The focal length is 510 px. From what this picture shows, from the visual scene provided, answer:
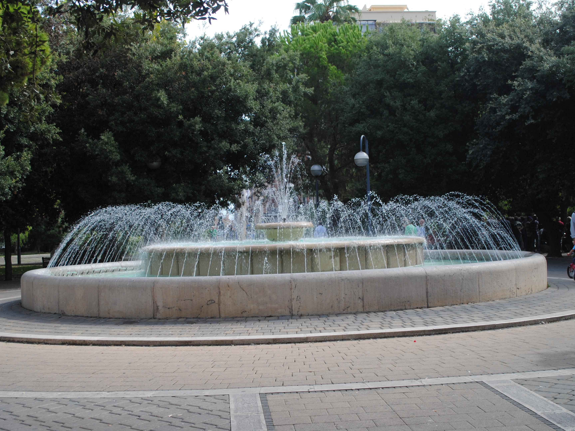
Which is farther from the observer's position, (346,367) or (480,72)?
(480,72)

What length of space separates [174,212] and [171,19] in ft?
43.4

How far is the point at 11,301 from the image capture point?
458 inches

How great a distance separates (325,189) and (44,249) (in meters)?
35.2

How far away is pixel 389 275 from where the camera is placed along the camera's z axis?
8163 mm

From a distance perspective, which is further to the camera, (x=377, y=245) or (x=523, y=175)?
(x=523, y=175)

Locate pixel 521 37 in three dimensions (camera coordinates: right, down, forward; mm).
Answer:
(9214, -7022, 20013)

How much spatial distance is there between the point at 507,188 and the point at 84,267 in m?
20.2

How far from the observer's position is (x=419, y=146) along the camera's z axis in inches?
974

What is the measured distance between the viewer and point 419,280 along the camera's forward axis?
27.2 ft

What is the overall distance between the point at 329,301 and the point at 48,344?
406cm

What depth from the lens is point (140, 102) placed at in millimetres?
18741

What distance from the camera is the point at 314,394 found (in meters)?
4.50

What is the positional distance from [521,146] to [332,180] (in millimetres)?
14328

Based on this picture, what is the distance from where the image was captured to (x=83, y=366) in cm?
583

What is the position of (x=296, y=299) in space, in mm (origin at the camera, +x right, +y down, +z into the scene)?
(145, 1310, 7999)

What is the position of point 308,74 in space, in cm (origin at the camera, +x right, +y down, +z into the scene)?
(130, -871, 3159)

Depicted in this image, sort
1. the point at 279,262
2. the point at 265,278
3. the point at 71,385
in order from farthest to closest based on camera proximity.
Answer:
1. the point at 279,262
2. the point at 265,278
3. the point at 71,385

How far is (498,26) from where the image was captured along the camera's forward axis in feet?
71.0

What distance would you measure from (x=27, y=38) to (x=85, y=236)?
48.3 feet

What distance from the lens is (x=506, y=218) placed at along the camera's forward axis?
89.9 feet

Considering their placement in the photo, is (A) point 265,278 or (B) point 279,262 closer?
(A) point 265,278

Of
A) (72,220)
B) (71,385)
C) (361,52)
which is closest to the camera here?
(71,385)
